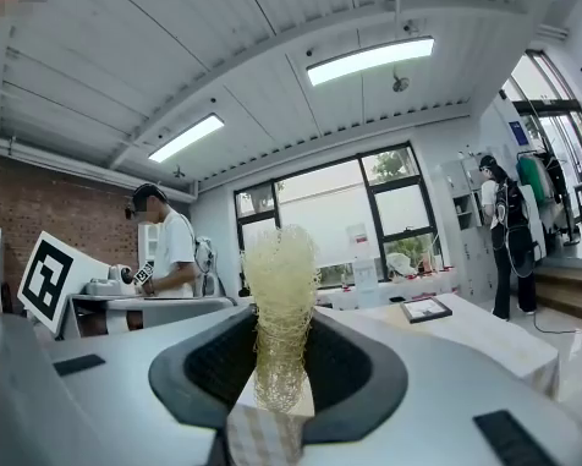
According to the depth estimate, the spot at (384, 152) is 2.98 metres from the camera.
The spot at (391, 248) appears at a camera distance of 2.87 metres.
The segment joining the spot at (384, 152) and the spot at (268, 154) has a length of 2.16 metres.
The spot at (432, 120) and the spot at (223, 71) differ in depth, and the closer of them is the spot at (223, 71).
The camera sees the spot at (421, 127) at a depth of 2.50 metres.
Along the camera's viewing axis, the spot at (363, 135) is 2.71 metres out.
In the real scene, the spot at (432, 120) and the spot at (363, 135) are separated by 1.23 metres, point to point.
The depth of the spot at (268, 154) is 3.25 metres.
